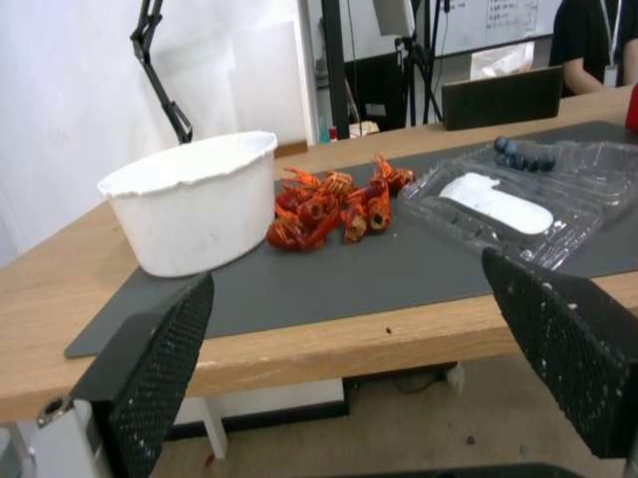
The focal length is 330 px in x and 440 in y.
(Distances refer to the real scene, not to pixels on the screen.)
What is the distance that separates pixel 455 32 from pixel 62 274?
2.77m

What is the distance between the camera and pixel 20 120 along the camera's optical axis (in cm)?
83.9

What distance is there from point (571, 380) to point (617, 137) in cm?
62.7

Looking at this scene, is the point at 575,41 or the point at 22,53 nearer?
the point at 22,53

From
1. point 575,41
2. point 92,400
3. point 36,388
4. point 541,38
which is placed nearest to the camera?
point 92,400

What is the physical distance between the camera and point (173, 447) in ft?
3.82

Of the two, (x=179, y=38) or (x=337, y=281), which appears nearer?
(x=337, y=281)

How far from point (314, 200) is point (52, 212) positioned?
919 millimetres

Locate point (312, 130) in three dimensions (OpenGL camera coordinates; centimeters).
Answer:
(-1.0, 23.0, -85.1)

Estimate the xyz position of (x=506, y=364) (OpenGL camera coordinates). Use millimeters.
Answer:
(713, -328, -1197)

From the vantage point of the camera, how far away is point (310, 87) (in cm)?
88.5

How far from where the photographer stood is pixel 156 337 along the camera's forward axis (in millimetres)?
85

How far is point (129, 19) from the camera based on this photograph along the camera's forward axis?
2.521 ft

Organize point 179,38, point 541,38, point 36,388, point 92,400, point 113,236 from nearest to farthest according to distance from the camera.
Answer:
point 92,400 < point 36,388 < point 113,236 < point 179,38 < point 541,38

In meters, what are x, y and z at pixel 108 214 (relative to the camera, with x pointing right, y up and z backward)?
(-0.421, 0.050, -0.652)

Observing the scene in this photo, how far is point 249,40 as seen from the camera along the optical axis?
0.75 meters

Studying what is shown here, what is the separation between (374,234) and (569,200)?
19.6 centimetres

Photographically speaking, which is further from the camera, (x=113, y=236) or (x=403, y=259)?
(x=113, y=236)

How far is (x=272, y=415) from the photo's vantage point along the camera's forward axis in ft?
3.76

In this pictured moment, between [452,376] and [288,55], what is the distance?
3.167 feet

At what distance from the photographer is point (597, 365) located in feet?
0.23

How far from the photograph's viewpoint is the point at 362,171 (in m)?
0.60

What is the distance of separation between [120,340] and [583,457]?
49.02 inches
